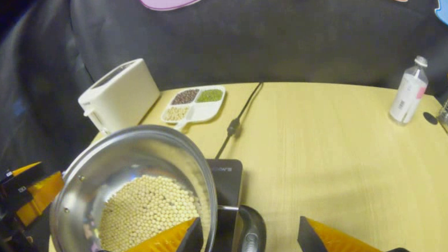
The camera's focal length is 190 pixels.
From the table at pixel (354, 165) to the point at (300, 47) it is 34.6 centimetres.
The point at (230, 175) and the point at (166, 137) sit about 10.3 centimetres from each other.
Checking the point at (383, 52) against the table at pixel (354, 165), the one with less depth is the table at pixel (354, 165).
